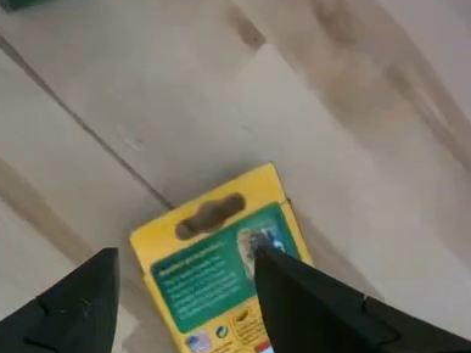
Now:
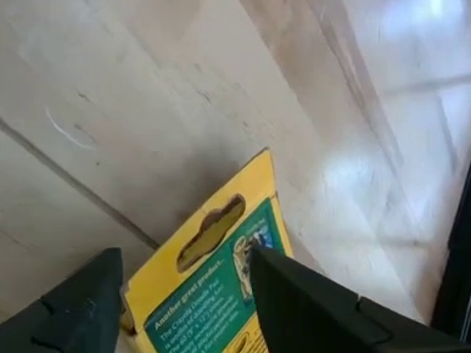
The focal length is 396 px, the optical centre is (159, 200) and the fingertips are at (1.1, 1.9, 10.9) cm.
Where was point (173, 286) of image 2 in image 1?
[173, 248]
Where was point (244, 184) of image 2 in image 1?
[244, 186]
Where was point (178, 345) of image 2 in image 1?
[179, 293]
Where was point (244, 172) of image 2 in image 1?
[243, 177]
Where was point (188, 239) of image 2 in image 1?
[184, 217]
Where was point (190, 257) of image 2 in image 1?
[188, 231]
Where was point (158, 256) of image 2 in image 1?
[158, 223]
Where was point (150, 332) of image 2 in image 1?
[155, 276]
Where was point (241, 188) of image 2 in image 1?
[242, 188]
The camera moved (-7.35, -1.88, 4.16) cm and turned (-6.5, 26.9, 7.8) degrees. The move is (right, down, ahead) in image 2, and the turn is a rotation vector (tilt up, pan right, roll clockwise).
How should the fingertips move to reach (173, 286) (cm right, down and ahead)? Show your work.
Match in image 1: (173, 248)
Lens distortion: small
Corrected for the turn = (173, 248) rotated by (6.5, -26.9, -7.8) degrees = (-19, 216)
Disparity in x = -19 − 173 = -192 px
Pixels from centre = -19 − 159 = -178 px
Depth = (focal length × move right − pixels from centre × move ahead) / disparity = (396 × (-7.35) − (-178) × 4.16) / (-192) = (-2910.6 − (-740.48)) / (-192) = -2170.12 / (-192) = 11.3 cm
Right of the camera = (x − centre x) × depth / focal length = (173 − 159) × 11.3 / 396 = 0.4 cm
Down from the camera = (y − centre y) × depth / focal length = (286 − 200) × 11.3 / 396 = 2.5 cm
From the fingertips = (right, down, depth) − fingertips = (0.4, 2.5, 11.3) − (1.1, 1.9, 10.9) = (-0.7, 0.6, 0.4) cm
If I closed now, would that point be between the fingertips? yes
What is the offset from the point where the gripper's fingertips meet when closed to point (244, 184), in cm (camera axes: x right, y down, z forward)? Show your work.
Match in image 1: (244, 186)
Lens distortion: small
Corrected for the turn = (244, 186) rotated by (6.5, -26.9, -7.8) degrees = (49, 141)
Disparity in x = 49 − 244 = -195 px
Pixels from centre = 49 − 159 = -110 px
Depth = (focal length × move right − pixels from centre × move ahead) / disparity = (396 × (-7.35) − (-110) × 4.16) / (-195) = (-2910.6 − (-457.6)) / (-195) = -2453 / (-195) = 12.6 cm
Right of the camera = (x − centre x) × depth / focal length = (244 − 159) × 12.6 / 396 = 2.7 cm
Down from the camera = (y − centre y) × depth / focal length = (184 − 200) × 12.6 / 396 = -0.5 cm
From the fingertips = (right, down, depth) − fingertips = (2.7, -0.5, 12.6) − (1.1, 1.9, 10.9) = (1.6, -2.4, 1.7) cm
If I closed now, would that point be between the fingertips? no
